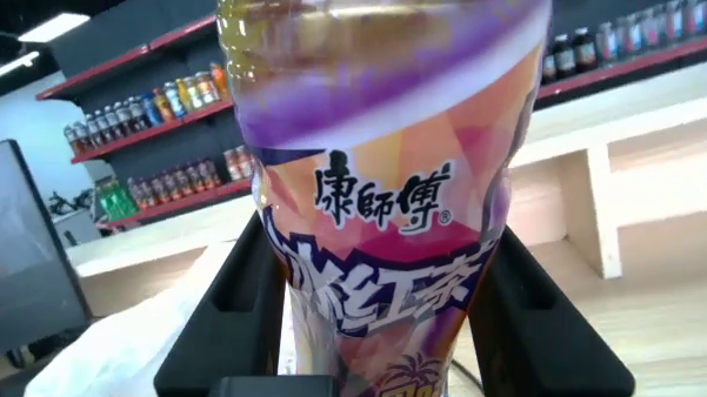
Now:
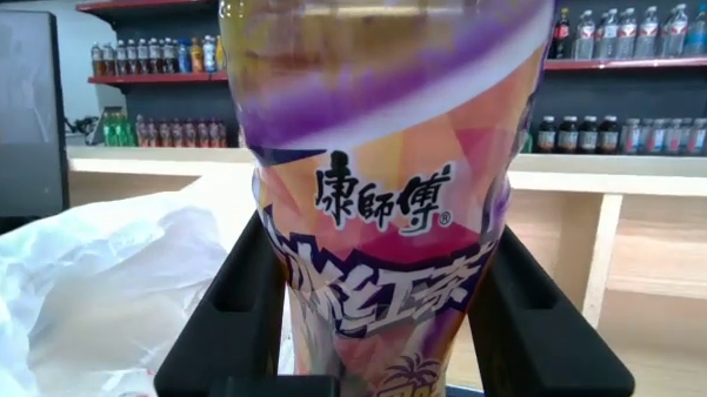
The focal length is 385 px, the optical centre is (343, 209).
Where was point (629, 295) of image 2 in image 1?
[646, 227]
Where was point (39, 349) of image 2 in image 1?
out of view
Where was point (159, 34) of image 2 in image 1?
[121, 96]
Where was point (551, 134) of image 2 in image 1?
hidden
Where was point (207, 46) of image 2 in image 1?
[169, 92]
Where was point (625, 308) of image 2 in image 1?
[644, 243]
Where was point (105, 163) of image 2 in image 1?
[108, 263]
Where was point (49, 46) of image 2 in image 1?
[20, 170]
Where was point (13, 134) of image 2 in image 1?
[17, 262]
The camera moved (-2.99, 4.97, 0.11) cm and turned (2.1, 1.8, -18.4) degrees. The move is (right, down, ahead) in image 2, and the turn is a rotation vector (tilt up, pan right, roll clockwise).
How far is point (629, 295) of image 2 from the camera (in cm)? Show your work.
Match in image 1: (646, 227)
Lens distortion: small
With the camera's turn undone = (646, 227) rotated by (-2.1, -1.8, 18.4) degrees = (606, 332)
Shift in y = 332 - 295 = 37 px
Pixels from centre = 332 - 209 = 123 px
Depth = (focal length * move down - pixels from centre * move ahead) / shift = (385 * 4.97 - 123 * 0.11) / 37 = (1913.45 - 13.53) / 37 = 1899.92 / 37 = 51.3 cm
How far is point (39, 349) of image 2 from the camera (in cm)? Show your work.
Match in image 1: out of view, so can't triangulate
Estimated depth ~ 36.9 cm
